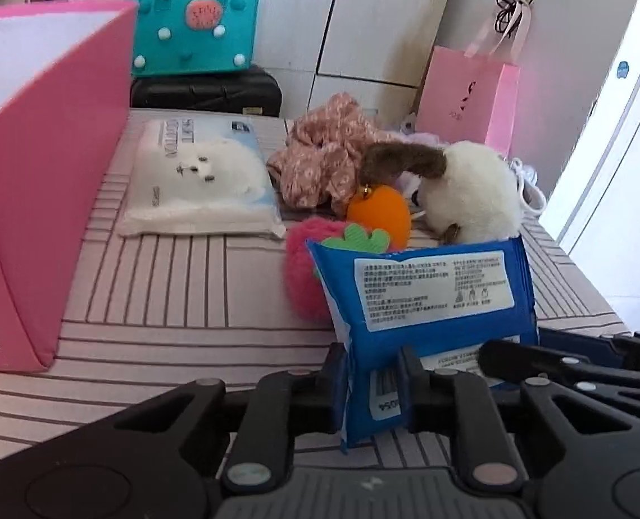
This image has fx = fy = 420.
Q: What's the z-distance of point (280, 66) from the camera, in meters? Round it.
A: It's roughly 1.07 m from the lens.
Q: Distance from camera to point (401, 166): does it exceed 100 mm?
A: Yep
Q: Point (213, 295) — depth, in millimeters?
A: It's 209 mm away.
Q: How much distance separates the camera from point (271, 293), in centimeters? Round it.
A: Approximately 22 cm.
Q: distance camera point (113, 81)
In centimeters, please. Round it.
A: Depth: 25 cm.
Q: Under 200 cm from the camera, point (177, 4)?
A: Yep
